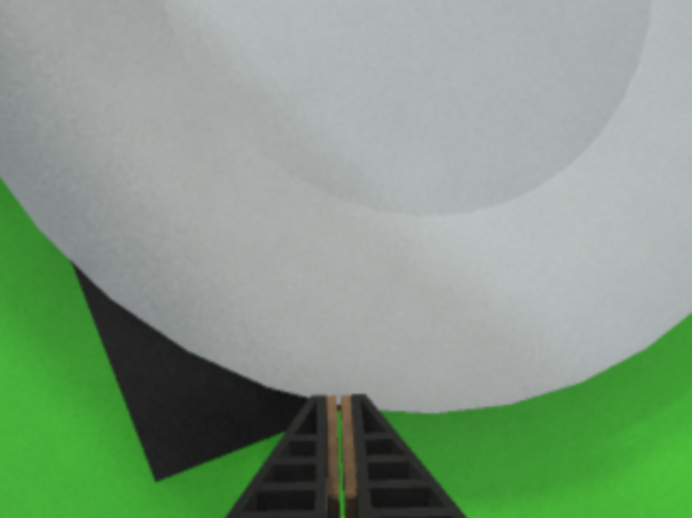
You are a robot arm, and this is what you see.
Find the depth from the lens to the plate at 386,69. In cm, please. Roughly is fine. Looks like 18 cm.
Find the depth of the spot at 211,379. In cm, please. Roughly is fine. Looks like 17 cm.
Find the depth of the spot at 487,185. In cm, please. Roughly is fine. Looks like 19 cm.
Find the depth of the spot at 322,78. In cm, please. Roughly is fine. Looks like 18 cm.
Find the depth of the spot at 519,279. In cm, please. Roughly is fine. Looks like 18 cm.
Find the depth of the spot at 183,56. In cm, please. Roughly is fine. Looks like 17 cm.
